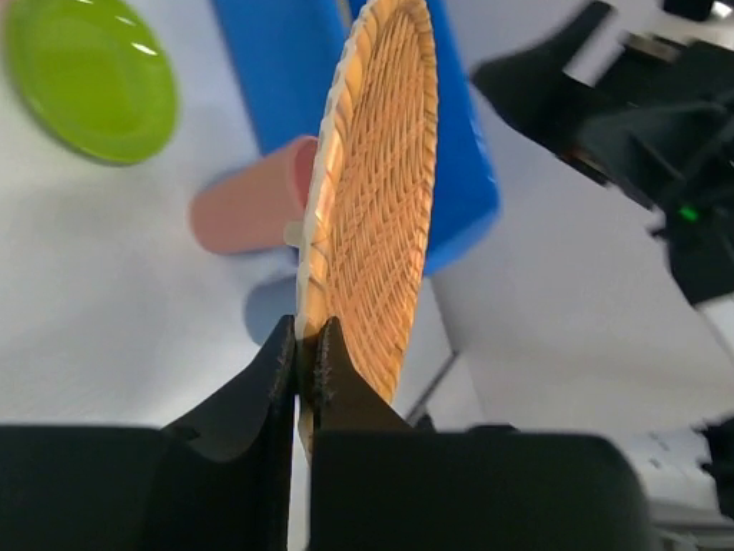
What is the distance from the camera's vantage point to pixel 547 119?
0.40m

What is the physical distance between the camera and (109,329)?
0.40 m

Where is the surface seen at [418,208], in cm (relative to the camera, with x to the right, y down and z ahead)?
(2.4, -3.2, 26.5)

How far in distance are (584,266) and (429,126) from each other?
669 mm

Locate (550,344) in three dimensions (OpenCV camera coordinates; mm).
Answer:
(289, 108, 913)

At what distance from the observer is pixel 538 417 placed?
0.96 m

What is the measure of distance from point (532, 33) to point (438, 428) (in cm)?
57.7

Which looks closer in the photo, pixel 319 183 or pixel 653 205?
pixel 319 183

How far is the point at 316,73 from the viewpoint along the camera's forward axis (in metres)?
0.52

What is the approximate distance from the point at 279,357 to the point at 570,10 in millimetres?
798

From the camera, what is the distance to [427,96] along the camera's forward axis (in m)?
0.24

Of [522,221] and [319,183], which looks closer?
[319,183]

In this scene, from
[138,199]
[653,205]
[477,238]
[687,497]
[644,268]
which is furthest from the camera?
[644,268]

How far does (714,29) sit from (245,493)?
419 mm

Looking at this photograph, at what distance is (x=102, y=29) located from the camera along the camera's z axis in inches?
17.27

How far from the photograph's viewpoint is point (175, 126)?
476 mm

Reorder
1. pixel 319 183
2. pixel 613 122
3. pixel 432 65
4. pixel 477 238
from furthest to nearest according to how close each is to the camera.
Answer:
1. pixel 477 238
2. pixel 613 122
3. pixel 432 65
4. pixel 319 183

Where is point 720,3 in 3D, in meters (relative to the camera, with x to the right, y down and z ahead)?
(0.217, -0.167, 0.352)

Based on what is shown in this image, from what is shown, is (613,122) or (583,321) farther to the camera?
(583,321)

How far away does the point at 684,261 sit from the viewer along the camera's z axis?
16.96 inches

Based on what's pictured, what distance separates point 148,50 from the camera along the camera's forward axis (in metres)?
0.47

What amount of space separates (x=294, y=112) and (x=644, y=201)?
34.3 cm

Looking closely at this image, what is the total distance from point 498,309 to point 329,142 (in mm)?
830
